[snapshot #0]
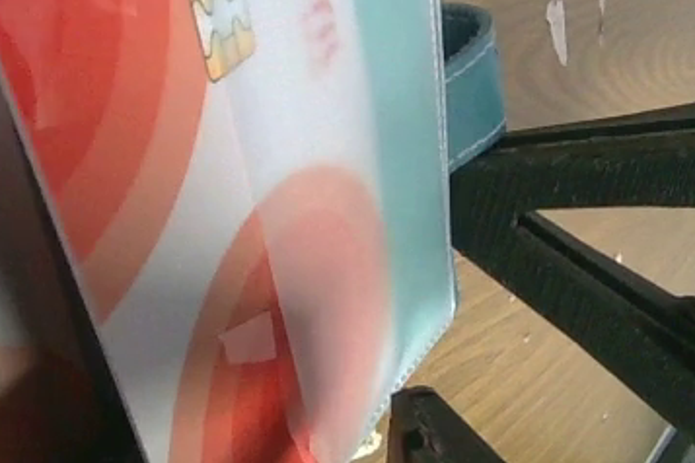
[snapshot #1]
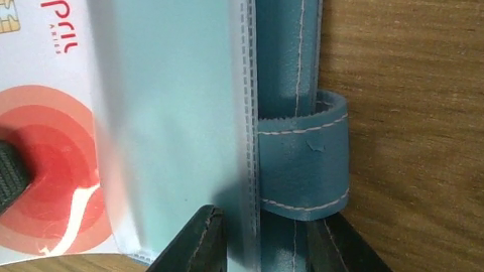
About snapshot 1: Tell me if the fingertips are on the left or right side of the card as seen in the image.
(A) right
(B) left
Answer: A
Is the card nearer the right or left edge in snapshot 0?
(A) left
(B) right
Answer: A
